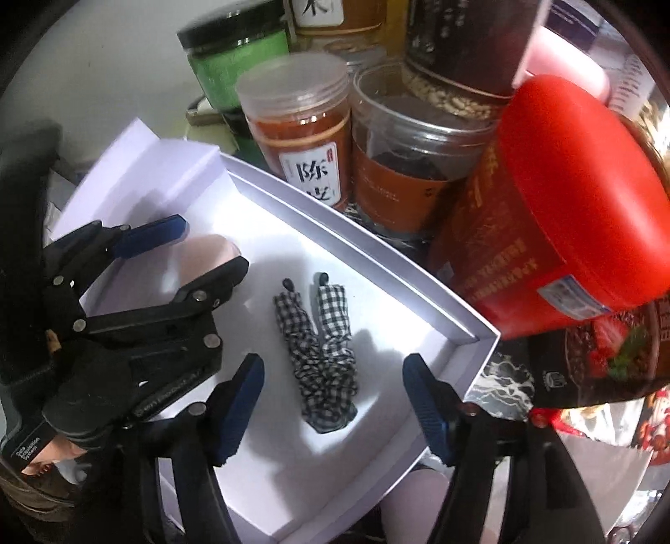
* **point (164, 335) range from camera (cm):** 8.6
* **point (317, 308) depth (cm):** 17.0
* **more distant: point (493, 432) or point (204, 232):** point (204, 232)
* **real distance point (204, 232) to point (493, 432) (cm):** 21.4
